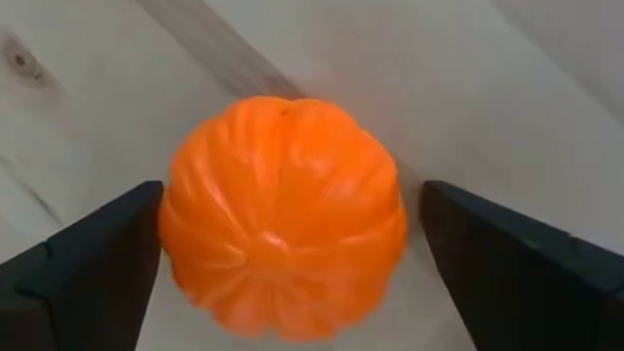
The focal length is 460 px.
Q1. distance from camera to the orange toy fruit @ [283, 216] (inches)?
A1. 3.4

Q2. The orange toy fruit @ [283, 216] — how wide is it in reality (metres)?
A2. 0.050

